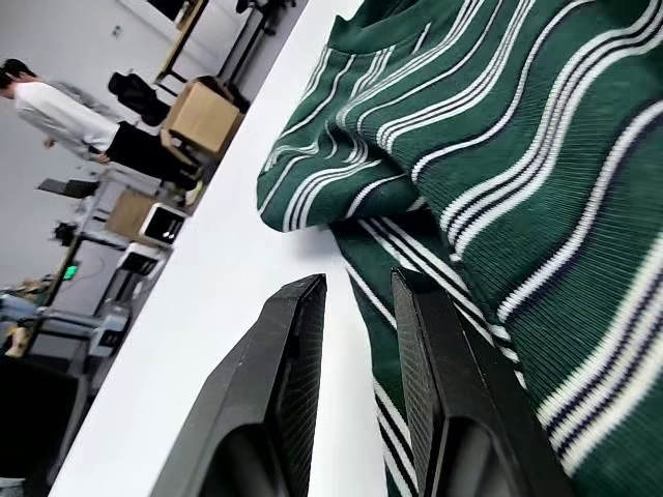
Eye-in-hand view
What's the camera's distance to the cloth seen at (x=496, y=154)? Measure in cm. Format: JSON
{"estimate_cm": 9.9}
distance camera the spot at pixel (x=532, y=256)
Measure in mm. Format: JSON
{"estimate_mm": 79}
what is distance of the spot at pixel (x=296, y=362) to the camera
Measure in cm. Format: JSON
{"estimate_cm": 6.3}
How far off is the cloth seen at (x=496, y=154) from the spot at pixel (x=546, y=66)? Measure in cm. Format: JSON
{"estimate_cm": 3.1}
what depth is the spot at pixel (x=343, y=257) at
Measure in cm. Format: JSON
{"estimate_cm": 14.6}
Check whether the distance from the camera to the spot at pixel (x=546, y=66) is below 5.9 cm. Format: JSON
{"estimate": false}
